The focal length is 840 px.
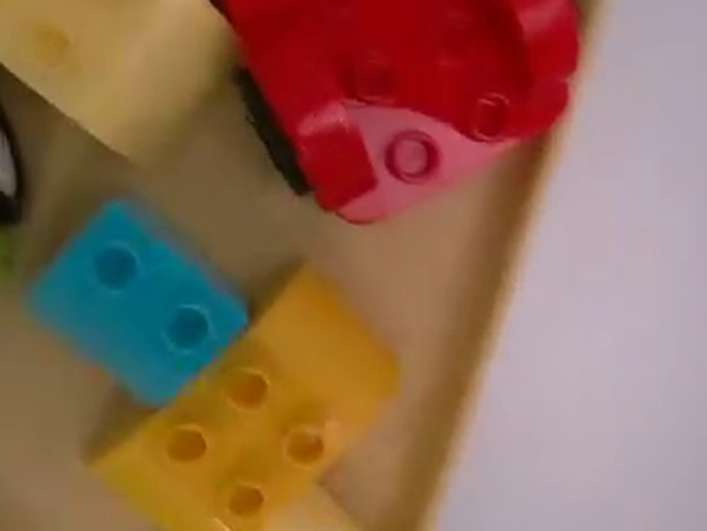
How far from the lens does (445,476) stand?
7.18 inches

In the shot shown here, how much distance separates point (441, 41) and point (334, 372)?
66 mm

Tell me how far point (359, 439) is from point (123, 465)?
5.4cm

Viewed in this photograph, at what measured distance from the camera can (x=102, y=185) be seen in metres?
0.174

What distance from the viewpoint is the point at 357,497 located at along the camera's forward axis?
0.626ft

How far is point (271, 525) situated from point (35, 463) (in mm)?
54

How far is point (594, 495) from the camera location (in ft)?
0.658

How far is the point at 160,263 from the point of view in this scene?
14.8 cm

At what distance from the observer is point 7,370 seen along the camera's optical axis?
17.5 cm

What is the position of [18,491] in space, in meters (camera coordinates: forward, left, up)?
(0.179, 0.073, -0.049)

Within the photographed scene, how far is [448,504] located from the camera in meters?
0.196

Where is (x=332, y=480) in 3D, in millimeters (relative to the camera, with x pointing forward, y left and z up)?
(190, 5, -49)

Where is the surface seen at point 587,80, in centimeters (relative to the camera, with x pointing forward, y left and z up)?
(18.5, -5.1, 4.0)

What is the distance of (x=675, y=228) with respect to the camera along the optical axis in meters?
0.193

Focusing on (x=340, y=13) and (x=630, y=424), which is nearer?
(x=340, y=13)

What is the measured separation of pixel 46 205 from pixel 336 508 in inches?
3.49

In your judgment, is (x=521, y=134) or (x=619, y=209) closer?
(x=521, y=134)

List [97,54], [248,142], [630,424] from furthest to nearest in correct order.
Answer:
[630,424] > [248,142] > [97,54]

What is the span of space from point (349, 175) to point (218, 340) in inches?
1.52

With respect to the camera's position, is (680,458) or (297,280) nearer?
(297,280)

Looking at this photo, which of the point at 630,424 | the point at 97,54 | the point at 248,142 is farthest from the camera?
the point at 630,424

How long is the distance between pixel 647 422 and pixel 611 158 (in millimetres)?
64

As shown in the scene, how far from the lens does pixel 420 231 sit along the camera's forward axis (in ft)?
0.605
